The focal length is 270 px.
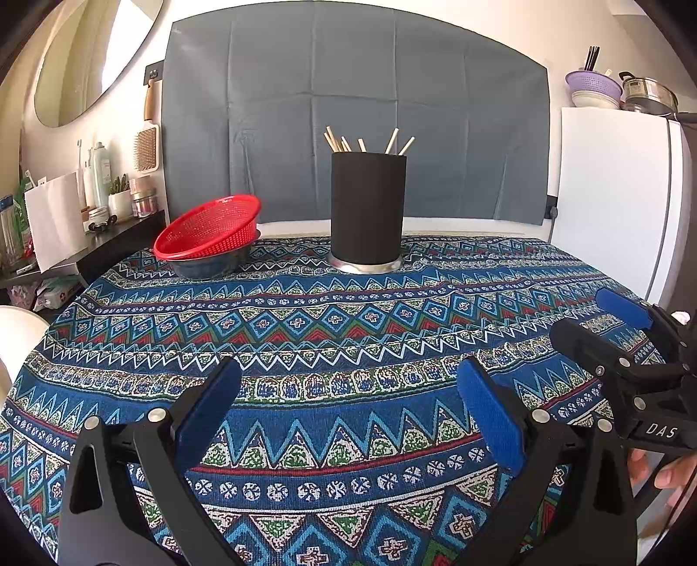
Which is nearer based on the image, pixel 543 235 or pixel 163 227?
pixel 163 227

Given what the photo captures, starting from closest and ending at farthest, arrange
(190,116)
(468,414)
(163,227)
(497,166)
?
(468,414), (190,116), (163,227), (497,166)

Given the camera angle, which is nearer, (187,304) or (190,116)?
(187,304)

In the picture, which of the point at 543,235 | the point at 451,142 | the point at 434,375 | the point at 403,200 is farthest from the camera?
the point at 543,235

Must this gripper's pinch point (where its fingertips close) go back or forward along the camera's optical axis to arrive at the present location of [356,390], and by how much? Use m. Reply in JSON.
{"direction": "forward", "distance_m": 0.053}

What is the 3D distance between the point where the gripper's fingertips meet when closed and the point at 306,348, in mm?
104

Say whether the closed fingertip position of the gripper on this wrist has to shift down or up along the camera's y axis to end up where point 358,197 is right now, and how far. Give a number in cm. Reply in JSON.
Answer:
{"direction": "up", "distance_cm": 14.7}

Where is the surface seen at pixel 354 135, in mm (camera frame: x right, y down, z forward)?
(17, -348, 559)

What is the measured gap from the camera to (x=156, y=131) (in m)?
0.442

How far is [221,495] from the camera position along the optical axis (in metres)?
0.100

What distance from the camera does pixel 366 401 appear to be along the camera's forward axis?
17.4cm

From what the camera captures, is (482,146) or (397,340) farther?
(482,146)

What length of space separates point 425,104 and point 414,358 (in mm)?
629

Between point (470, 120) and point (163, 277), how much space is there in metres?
0.793

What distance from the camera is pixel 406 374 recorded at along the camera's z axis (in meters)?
0.197

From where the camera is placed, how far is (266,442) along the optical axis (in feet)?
0.455

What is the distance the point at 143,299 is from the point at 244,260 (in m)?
0.164

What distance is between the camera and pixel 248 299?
292 millimetres

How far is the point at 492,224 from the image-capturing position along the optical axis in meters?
0.725

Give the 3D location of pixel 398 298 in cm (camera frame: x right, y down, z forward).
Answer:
(6.1, 1.6, 31.0)

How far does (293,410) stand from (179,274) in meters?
0.278

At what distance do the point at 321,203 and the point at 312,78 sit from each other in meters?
0.313

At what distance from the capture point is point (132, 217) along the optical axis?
48.2 cm

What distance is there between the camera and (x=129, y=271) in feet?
1.128

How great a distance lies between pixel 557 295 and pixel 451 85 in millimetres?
584

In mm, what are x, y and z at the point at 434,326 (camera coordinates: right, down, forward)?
(88, 43, 258)

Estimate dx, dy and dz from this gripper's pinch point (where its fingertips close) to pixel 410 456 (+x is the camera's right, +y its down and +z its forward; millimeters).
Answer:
(38, 68, 2)
